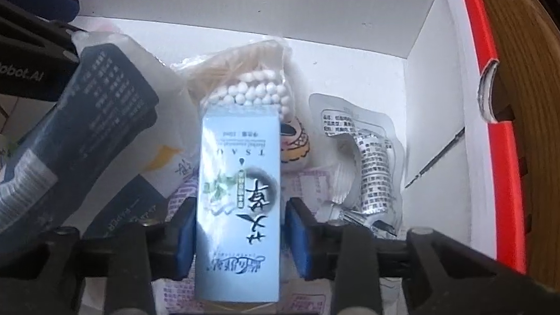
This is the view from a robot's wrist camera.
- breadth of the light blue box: 1.1 inches
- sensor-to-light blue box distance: 4.9 inches
